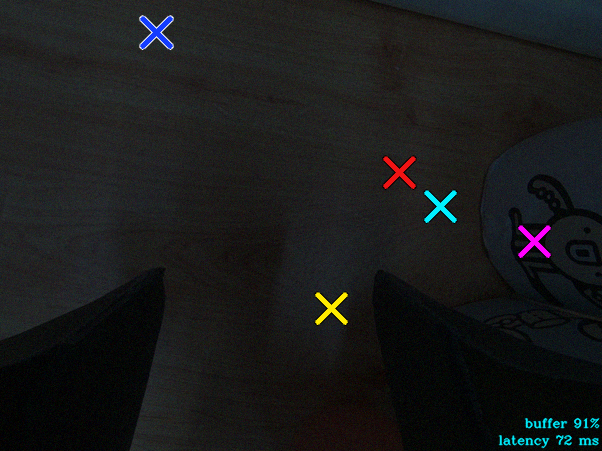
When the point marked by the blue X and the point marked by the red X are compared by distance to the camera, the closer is the point marked by the blue X.
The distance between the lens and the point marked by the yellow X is 8.5 inches.
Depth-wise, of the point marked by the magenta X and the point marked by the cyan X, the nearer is the point marked by the magenta X.
